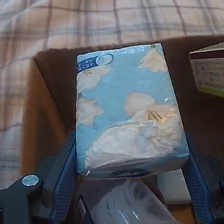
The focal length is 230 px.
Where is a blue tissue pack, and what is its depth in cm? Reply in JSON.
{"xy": [130, 107], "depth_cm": 10.6}
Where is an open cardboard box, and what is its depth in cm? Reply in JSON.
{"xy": [35, 107], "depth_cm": 14.9}
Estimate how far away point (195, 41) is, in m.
0.18
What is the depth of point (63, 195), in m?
0.07
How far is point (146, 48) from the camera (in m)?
0.13
